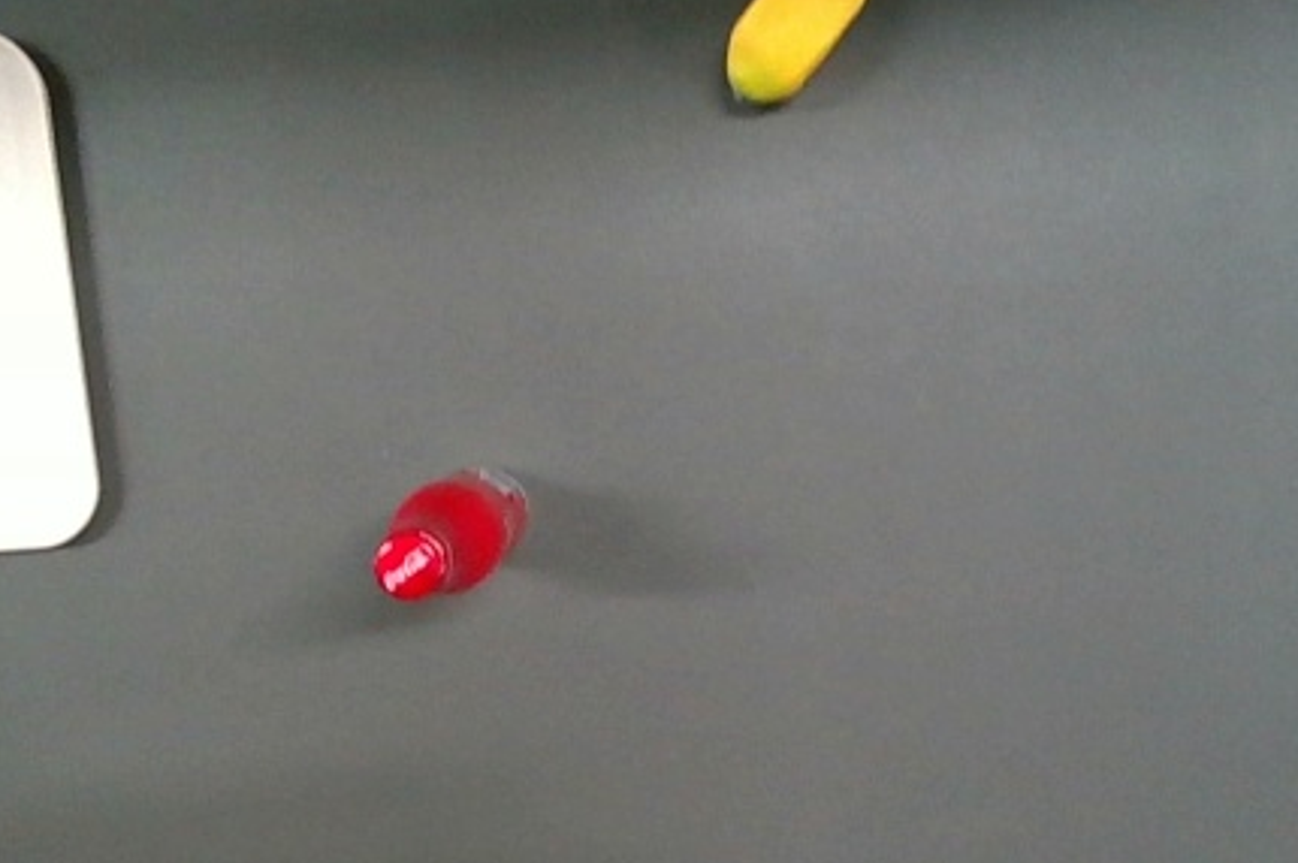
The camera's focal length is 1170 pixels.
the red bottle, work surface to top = 17.4 cm
